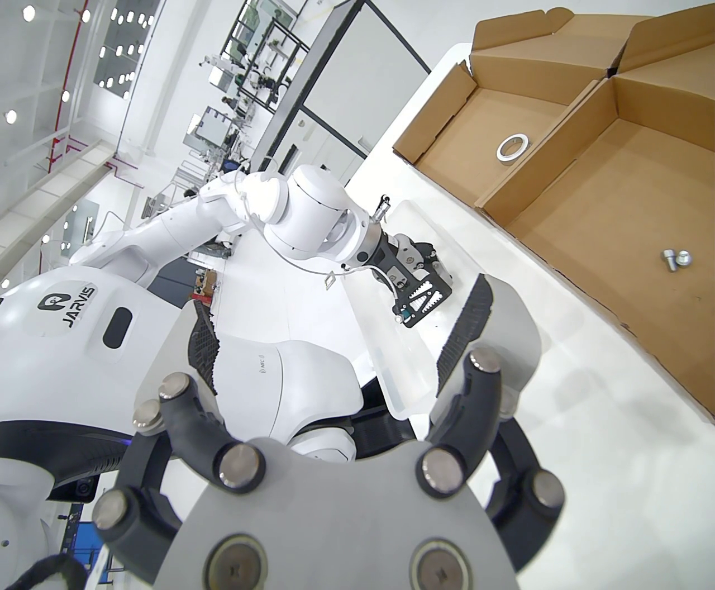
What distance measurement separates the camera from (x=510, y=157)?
0.414m

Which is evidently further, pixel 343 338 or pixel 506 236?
pixel 343 338

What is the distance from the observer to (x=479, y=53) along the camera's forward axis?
48.3 cm

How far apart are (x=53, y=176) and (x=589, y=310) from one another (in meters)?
7.470

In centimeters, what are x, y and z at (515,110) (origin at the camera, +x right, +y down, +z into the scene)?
(31.5, -31.2, 44.8)

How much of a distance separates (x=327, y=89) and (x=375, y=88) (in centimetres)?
17.7

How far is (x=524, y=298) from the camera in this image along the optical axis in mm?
344

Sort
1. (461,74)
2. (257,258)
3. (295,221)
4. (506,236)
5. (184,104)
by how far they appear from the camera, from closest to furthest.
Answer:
(295,221) → (506,236) → (461,74) → (257,258) → (184,104)

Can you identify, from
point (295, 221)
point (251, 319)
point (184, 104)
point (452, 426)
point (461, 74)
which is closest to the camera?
point (452, 426)

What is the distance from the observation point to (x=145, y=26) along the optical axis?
4.357 meters

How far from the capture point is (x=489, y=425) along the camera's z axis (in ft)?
0.207

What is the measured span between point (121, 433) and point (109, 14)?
7123 mm

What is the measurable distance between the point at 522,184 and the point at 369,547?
0.434 meters

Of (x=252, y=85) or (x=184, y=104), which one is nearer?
(x=252, y=85)

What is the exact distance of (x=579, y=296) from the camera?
29.2cm

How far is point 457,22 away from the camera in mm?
1904

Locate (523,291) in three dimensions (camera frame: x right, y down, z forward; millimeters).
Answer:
(247, 9, 347)

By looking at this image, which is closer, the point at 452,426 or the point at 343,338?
the point at 452,426

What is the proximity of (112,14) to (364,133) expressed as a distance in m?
6.492

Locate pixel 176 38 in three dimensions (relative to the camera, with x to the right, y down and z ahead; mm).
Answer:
(-2922, -4444, 4526)

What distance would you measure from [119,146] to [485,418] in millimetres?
7682

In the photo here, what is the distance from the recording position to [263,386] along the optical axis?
0.468 metres

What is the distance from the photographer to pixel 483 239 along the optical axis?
1.383 ft
